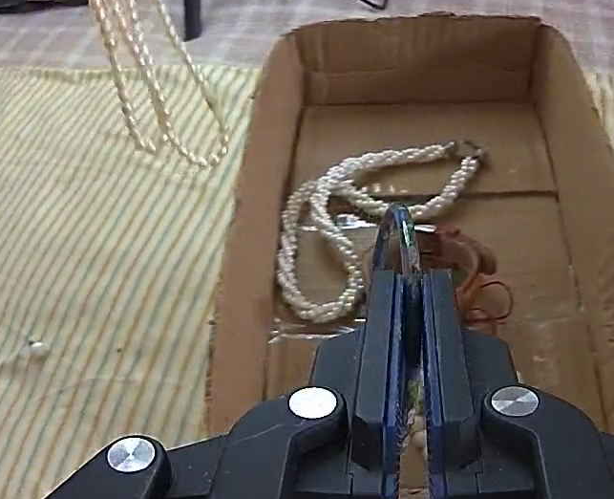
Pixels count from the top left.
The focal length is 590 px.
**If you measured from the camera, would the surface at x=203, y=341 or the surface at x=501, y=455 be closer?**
The surface at x=501, y=455

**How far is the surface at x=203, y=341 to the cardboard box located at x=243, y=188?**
Approx. 8.3 centimetres

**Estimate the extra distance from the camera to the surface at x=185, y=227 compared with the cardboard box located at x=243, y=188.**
Approx. 6.8 centimetres

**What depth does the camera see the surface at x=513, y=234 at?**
Approx. 30.3 centimetres

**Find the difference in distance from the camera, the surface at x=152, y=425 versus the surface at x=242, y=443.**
Approx. 20.1 centimetres

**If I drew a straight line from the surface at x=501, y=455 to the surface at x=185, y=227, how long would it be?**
Approx. 28.7 centimetres

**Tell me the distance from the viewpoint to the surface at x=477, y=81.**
Approx. 34.9 centimetres

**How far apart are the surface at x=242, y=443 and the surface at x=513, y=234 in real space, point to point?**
Approx. 25.8 centimetres

